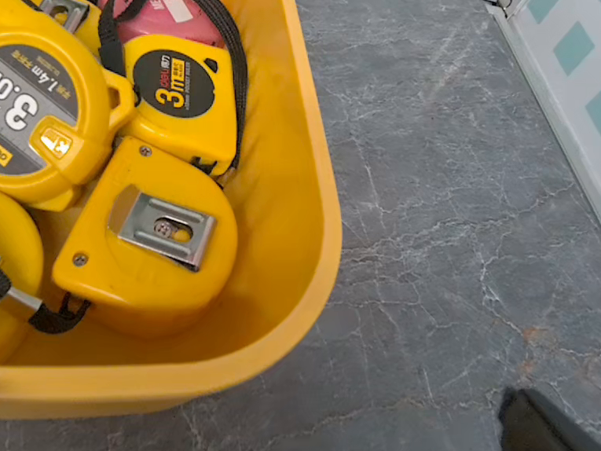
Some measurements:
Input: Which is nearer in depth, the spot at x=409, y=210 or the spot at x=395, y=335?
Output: spot at x=395, y=335
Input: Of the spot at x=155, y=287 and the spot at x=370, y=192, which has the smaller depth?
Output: spot at x=155, y=287
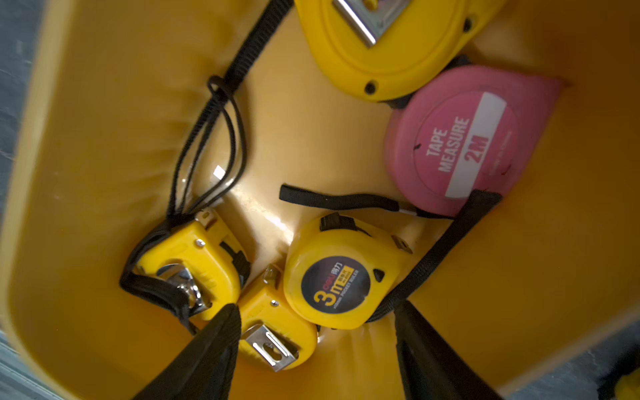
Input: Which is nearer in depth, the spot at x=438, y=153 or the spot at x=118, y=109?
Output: spot at x=118, y=109
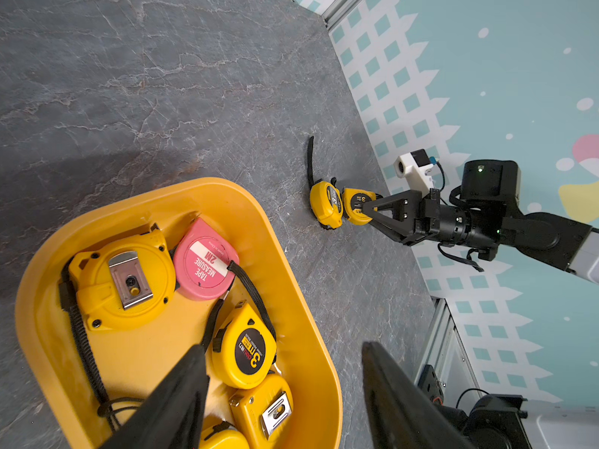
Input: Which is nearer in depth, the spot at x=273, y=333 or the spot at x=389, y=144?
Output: spot at x=273, y=333
